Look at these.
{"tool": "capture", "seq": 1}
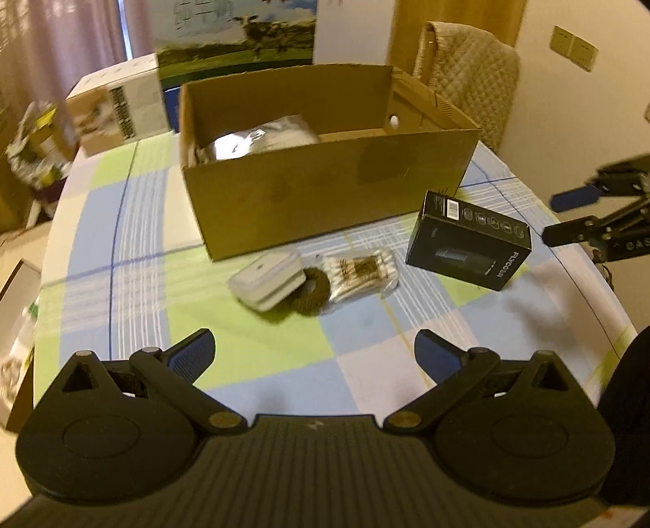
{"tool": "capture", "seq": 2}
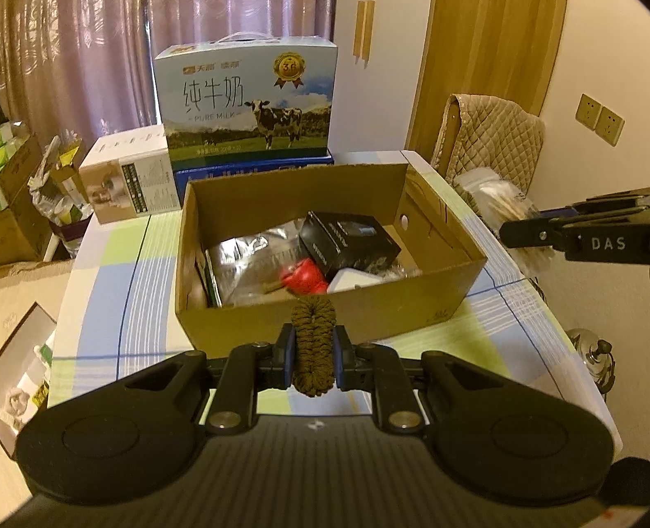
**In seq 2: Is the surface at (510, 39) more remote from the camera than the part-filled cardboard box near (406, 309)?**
yep

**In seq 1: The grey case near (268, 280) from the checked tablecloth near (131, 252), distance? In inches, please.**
8.0

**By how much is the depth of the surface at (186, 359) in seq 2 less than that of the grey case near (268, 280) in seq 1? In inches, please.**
6.7

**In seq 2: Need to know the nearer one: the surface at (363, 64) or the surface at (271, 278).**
surface at (271, 278)

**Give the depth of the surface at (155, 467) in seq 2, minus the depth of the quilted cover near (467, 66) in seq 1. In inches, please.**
-25.3

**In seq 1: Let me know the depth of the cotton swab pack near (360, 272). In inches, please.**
12.2

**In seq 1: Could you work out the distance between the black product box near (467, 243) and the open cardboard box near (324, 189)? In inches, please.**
6.2

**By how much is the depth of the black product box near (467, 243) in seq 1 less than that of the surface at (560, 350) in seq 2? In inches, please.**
3.4

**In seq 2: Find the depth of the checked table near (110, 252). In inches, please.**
17.5

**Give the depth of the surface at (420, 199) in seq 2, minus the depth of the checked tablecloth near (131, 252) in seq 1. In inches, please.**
4.4

